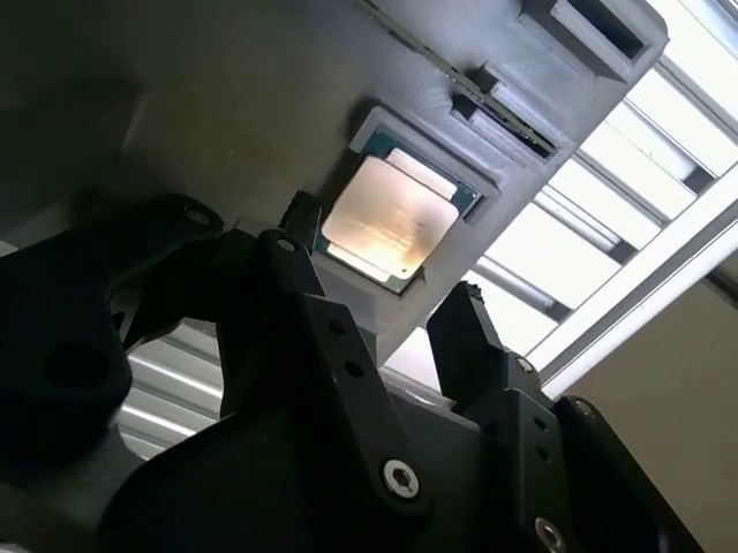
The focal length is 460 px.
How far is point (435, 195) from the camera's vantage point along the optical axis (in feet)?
0.544

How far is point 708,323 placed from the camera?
1201mm

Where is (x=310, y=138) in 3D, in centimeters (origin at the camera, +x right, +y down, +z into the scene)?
(-2.1, -5.1, 17.0)

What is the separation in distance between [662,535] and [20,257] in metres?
0.116

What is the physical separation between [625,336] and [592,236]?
0.064m

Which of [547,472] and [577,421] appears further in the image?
[577,421]

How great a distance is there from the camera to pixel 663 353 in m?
1.266

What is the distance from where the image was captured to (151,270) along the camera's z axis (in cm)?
8.5

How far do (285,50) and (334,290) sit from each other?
97 millimetres

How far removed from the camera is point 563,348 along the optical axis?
0.235 m

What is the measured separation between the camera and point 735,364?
1294 mm

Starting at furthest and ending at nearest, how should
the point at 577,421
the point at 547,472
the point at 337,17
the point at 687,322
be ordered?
1. the point at 687,322
2. the point at 337,17
3. the point at 577,421
4. the point at 547,472

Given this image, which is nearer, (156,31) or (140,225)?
(140,225)

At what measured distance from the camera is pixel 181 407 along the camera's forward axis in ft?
0.832

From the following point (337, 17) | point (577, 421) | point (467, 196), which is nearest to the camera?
point (577, 421)

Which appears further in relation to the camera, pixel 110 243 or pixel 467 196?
pixel 467 196

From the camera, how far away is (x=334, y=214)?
0.170 metres

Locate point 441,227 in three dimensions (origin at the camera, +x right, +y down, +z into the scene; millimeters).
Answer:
(28, -18, 173)

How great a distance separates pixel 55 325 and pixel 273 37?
125 mm

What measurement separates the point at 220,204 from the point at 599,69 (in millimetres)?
145

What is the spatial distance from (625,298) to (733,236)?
0.167ft

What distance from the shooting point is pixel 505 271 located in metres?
0.210

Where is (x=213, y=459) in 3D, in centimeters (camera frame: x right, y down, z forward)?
(-2.1, 2.5, 6.2)
